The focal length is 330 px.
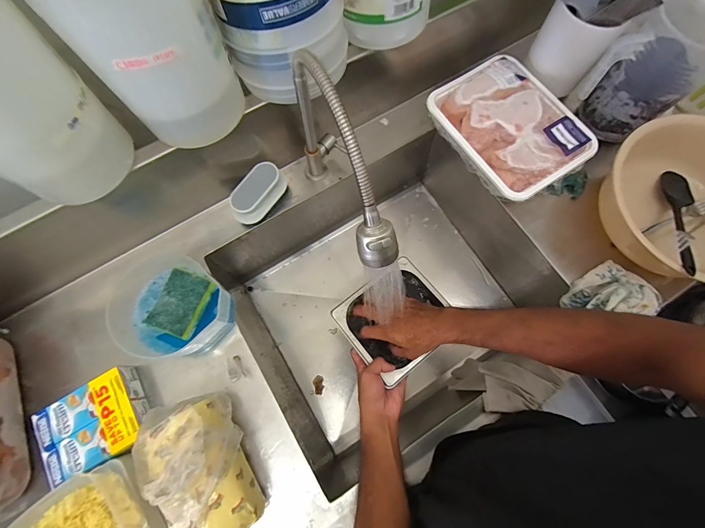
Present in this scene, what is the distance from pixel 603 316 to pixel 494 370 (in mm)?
191

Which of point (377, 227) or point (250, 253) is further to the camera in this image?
point (250, 253)

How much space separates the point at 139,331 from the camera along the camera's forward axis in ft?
1.683

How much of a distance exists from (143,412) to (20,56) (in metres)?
0.449

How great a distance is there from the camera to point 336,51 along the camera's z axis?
18.19 inches

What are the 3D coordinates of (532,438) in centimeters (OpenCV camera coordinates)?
(17.5, 16.9, 31.9)

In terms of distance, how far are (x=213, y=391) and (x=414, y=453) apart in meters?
0.317

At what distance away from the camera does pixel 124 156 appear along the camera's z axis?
42.3 centimetres

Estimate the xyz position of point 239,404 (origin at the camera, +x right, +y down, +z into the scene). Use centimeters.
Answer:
(-17.6, 22.0, 51.3)

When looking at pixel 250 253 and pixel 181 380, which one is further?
pixel 250 253

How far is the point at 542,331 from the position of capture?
0.394m

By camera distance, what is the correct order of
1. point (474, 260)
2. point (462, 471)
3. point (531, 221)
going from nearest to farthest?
point (462, 471) → point (531, 221) → point (474, 260)

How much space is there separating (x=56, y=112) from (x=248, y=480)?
492mm

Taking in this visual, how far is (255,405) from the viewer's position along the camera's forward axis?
50.8 cm

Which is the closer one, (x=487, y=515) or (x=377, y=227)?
(x=487, y=515)

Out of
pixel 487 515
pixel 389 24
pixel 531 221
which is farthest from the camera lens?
pixel 531 221

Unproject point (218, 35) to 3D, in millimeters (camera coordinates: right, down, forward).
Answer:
(-154, -263, 378)

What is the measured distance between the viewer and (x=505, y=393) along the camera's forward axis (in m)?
0.483

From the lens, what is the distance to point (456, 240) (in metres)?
0.773

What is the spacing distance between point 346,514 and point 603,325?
41.9cm

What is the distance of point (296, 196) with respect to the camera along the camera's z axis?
613 millimetres

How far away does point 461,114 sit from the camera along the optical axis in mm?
583

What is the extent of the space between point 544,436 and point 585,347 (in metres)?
0.115
